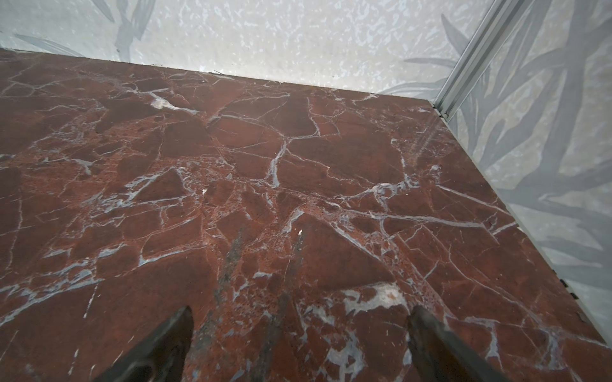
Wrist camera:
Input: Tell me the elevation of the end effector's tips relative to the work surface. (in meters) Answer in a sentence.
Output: The drop is 0.069 m.
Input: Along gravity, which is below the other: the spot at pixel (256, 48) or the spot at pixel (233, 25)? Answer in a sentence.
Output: It's the spot at pixel (256, 48).
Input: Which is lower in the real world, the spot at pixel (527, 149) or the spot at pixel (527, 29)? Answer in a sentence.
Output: The spot at pixel (527, 149) is lower.
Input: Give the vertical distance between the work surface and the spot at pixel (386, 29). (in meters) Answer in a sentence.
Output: It's 0.080 m up.
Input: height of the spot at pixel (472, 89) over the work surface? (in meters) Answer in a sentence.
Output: It's 0.027 m up.
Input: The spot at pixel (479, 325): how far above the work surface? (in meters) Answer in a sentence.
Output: It's 0.000 m up.
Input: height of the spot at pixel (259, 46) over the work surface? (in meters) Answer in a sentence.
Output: Its height is 0.033 m.
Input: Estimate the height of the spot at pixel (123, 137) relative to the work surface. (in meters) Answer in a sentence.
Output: It's 0.000 m up.
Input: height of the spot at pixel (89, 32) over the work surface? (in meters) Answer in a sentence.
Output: It's 0.020 m up.
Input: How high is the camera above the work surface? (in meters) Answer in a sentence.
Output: The camera is at 0.173 m.
